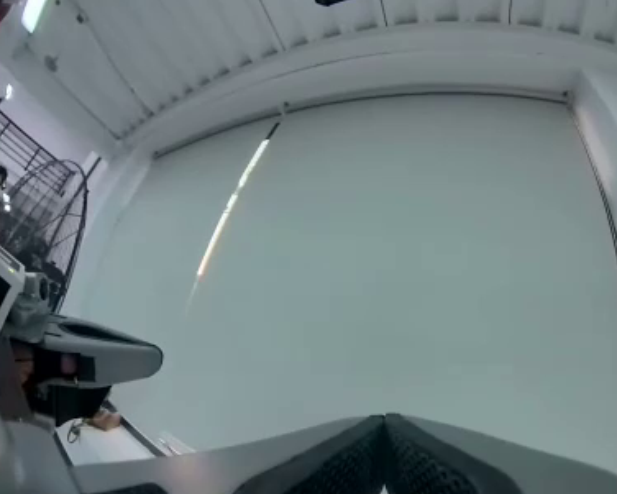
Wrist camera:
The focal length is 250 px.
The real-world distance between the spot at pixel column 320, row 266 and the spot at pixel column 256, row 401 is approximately 21.0 in.
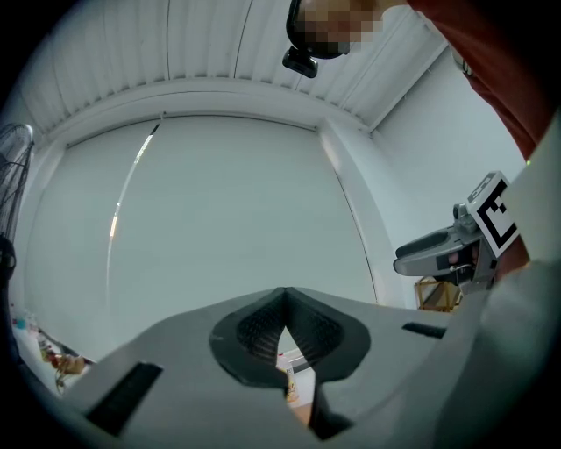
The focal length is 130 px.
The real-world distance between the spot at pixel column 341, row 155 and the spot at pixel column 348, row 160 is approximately 4.3 in.
